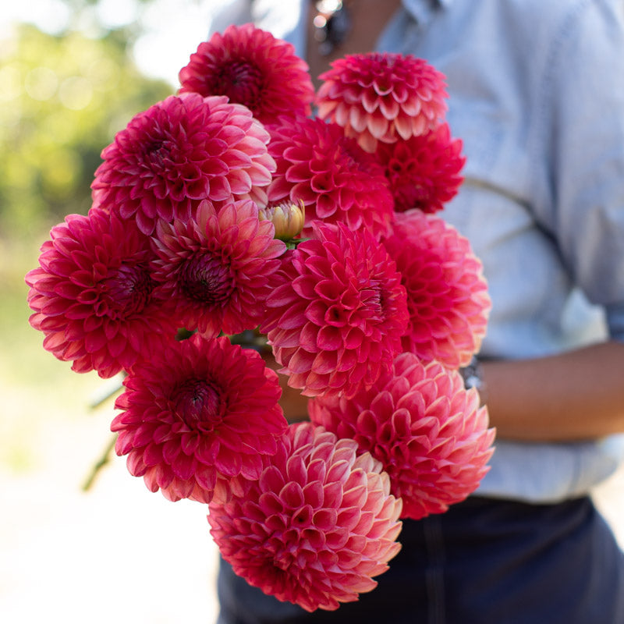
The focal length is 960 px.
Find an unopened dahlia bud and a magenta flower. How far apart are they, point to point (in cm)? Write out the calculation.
Unopened dahlia bud: at (285, 218), depth ≈ 58.1 cm
Magenta flower: at (311, 522), depth ≈ 58.3 cm
Gap across the image ≈ 18.5 cm
Depth gap = 58.3 - 58.1 = 0.2 cm
Total distance = √(gap across the image² + depth gap²) = √(18.5² + 0.2²) = 18.5 cm
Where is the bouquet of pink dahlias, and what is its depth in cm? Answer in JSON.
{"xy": [283, 296], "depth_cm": 55.7}
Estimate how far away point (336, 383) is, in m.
0.561
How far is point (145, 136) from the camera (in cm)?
59.9
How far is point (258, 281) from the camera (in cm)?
56.1
